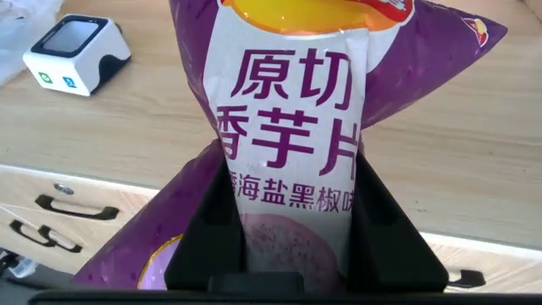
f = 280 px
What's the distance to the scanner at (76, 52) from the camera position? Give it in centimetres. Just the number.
38.0
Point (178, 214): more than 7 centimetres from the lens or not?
Yes.
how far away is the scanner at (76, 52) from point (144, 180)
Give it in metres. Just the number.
0.219
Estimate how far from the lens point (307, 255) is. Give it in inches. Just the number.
3.1
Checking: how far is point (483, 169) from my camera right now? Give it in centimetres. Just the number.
29.9
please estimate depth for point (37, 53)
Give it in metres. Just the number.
0.389
